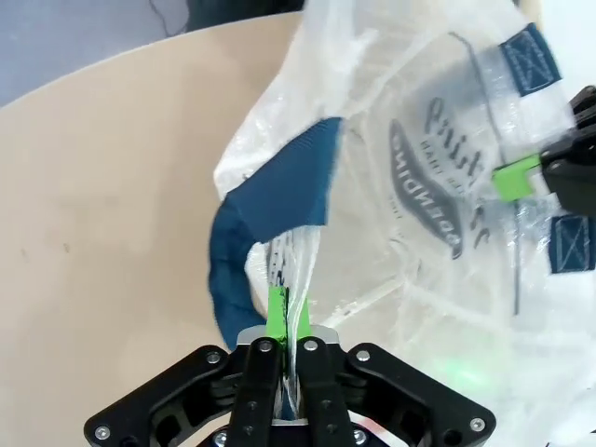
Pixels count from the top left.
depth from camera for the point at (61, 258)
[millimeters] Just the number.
312
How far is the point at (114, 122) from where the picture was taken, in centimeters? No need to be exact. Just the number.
33
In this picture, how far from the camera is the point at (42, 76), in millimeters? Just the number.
917
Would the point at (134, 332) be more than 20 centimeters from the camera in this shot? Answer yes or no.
Yes.
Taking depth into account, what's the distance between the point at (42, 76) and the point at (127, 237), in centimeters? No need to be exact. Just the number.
113
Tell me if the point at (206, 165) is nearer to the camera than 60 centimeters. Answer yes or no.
Yes.
